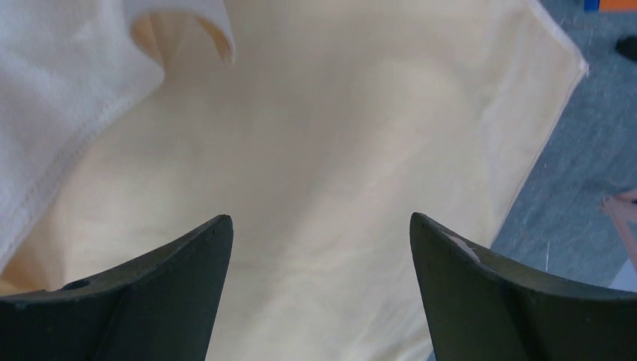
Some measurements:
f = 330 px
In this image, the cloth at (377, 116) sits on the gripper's right.
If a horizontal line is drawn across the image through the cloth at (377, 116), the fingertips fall below it.
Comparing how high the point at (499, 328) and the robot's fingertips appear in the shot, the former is lower.
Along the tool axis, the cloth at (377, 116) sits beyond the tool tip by 9.0 cm.
